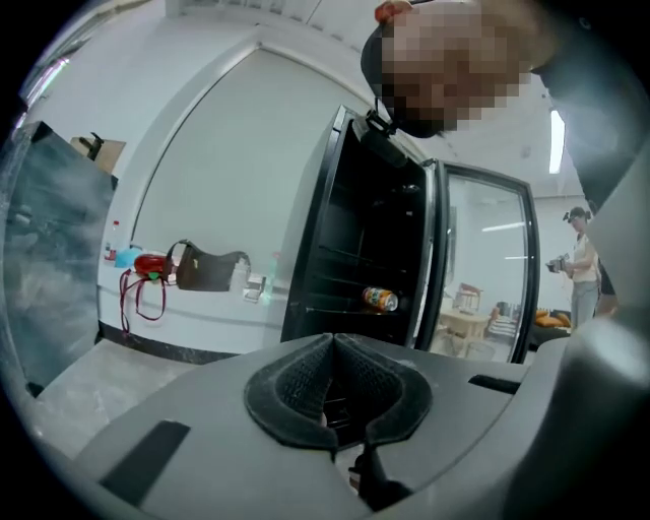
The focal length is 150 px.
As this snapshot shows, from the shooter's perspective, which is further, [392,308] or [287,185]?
[287,185]

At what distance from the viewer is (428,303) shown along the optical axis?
1.163 feet

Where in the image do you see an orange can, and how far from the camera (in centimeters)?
(381,299), 44.3 centimeters

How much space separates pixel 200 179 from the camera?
0.695 m

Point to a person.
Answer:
(581, 268)

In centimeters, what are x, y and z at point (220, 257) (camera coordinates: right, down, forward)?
(-58.9, -0.3, 73.9)

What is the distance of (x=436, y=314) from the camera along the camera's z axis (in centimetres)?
34.0

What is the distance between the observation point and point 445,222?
374 millimetres

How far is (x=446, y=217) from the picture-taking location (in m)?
0.376

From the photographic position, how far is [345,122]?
0.303 meters

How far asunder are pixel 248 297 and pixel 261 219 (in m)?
0.473

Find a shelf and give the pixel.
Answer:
(346,305)

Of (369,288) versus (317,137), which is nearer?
(369,288)

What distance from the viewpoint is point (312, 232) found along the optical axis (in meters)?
0.265

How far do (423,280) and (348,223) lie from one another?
1.260 feet

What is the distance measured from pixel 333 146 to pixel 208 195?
0.855 m

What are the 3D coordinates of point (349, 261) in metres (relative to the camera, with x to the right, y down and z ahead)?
(0.092, 0.015, 0.645)

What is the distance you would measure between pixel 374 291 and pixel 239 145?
1154 mm

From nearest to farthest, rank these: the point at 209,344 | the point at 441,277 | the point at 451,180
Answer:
the point at 441,277 < the point at 451,180 < the point at 209,344

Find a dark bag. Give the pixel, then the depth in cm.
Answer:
[209,270], 66.6 cm

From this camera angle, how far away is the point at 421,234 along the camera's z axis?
42.6 cm

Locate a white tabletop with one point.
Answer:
[183,310]
